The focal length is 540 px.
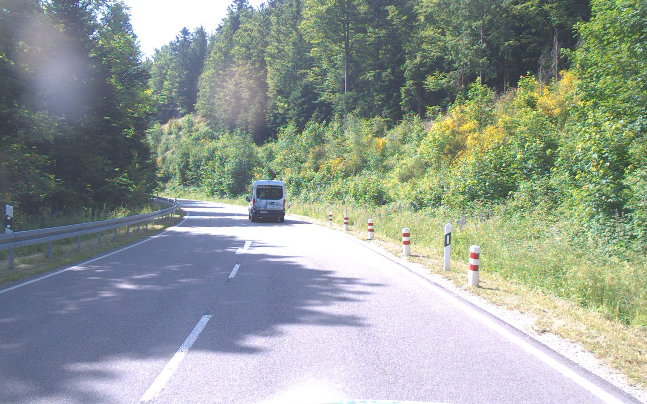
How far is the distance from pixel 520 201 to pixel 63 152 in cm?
2577

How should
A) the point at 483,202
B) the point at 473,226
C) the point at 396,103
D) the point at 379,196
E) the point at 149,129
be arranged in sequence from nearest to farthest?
1. the point at 473,226
2. the point at 483,202
3. the point at 379,196
4. the point at 149,129
5. the point at 396,103

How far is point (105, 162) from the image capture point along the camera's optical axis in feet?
126

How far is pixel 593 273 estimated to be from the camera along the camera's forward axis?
893cm

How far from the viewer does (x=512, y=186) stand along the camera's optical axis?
20.4 metres

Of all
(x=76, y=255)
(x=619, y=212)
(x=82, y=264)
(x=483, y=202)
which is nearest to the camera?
(x=619, y=212)

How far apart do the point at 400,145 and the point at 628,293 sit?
50.5 m

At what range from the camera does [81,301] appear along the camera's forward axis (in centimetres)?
832

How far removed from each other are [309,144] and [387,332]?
63517 mm

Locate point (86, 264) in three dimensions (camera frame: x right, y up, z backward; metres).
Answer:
(-5.76, -1.49, -12.96)

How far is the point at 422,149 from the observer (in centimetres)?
4637

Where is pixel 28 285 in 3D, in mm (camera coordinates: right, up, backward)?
(-5390, -1489, -9769)

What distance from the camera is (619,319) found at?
806cm

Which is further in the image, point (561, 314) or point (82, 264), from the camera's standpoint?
point (82, 264)

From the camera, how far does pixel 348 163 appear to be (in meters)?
58.1

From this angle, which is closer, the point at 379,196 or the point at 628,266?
the point at 628,266

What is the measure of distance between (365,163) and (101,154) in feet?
84.8

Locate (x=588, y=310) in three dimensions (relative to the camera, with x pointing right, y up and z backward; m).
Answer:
(4.04, -1.66, -8.47)

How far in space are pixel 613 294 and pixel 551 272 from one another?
7.00 feet

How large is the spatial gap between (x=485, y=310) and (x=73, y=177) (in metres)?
32.9

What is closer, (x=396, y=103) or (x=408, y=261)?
(x=408, y=261)

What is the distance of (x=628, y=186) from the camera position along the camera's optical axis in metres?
12.7

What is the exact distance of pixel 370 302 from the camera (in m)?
8.19
